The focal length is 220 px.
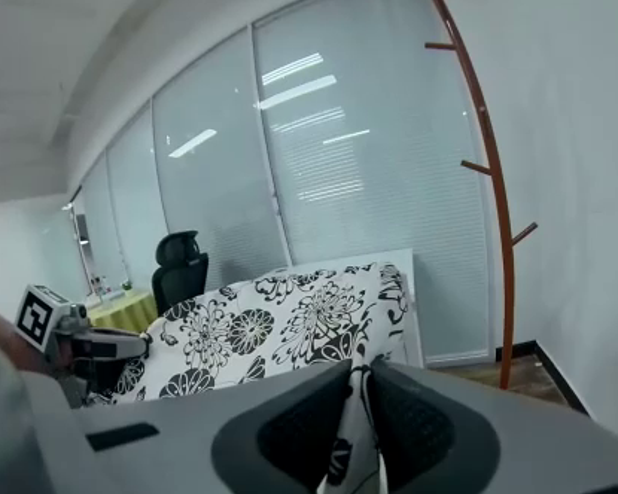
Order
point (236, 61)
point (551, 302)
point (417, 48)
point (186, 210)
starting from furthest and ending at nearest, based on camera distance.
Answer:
point (186, 210) > point (236, 61) > point (417, 48) > point (551, 302)

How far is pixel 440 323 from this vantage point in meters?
1.068

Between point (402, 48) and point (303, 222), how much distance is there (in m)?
1.111

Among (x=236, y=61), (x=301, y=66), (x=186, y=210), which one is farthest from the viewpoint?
(x=186, y=210)

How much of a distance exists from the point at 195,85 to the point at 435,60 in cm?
165.0

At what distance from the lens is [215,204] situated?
5.093 ft

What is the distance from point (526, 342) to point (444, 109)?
131.7 centimetres

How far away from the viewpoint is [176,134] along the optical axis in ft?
5.324

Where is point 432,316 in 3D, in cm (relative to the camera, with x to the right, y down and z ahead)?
(66.5, 39.0, 108.0)

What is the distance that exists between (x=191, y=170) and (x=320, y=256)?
3.822 feet

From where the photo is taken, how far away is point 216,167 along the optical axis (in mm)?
1492

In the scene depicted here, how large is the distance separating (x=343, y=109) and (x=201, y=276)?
4.186ft

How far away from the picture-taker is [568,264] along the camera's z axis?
0.533 meters

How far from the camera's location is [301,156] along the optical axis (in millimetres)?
1227

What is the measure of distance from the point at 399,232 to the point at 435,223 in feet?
0.620

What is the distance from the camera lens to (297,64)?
3.749ft

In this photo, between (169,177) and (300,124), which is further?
(169,177)

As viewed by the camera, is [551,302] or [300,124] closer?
[551,302]

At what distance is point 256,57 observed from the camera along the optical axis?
124.3cm

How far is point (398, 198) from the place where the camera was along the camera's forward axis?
41.35 inches

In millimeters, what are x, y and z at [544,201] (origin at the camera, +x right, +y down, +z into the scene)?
(996, -208, 630)

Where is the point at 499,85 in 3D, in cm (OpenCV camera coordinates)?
(86.6, -81.0, 69.4)
